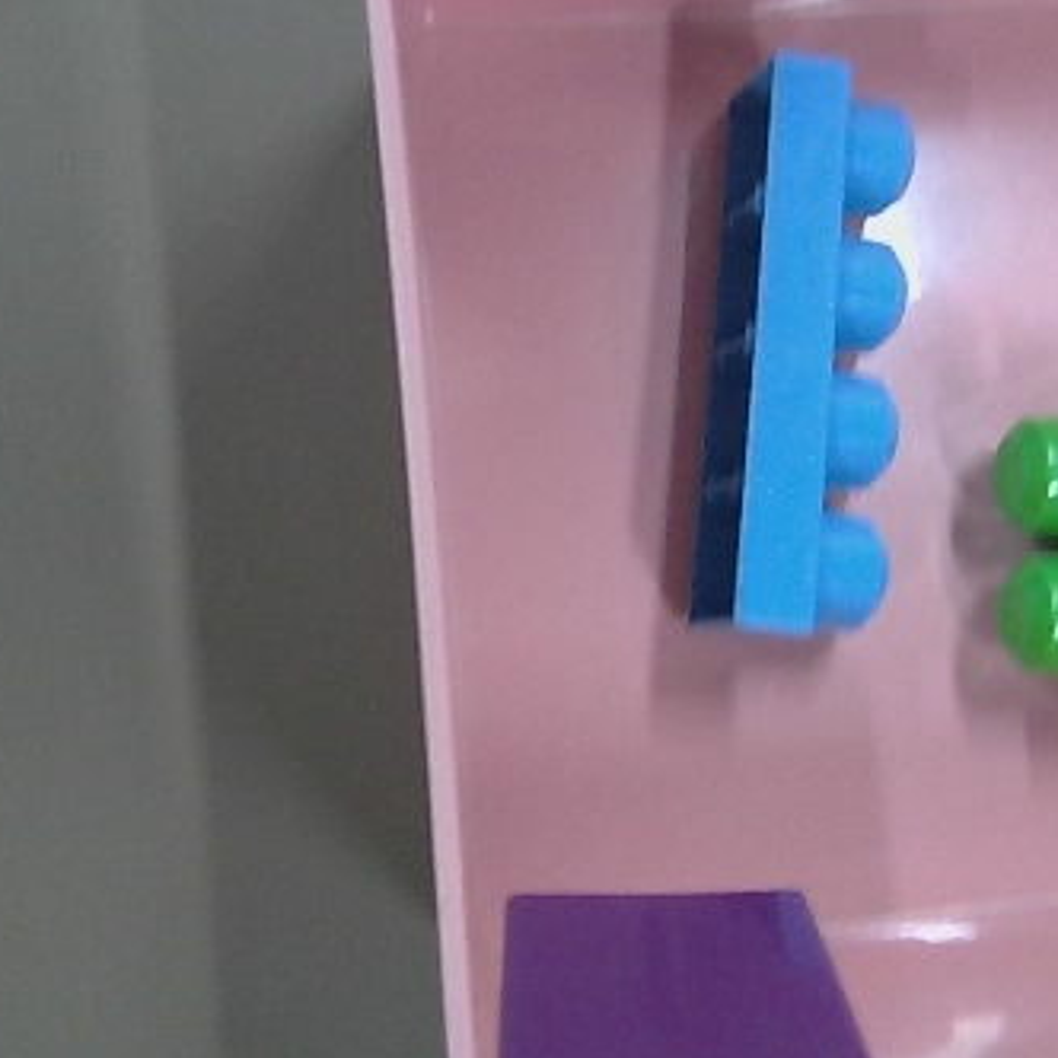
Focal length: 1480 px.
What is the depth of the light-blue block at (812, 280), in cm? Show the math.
Actual size ≈ 13.2 cm
Endpoints: (785, 633), (830, 58)
Size in pixels = √((830 − 785)² + (633 − 58)²) = 577 px
Distance = focal length × actual size / size in pixels = 1480 × 13.2 / 577 = 33.9 cm
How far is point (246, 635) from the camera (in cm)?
34.5
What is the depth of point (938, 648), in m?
0.365
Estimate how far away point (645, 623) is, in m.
0.357
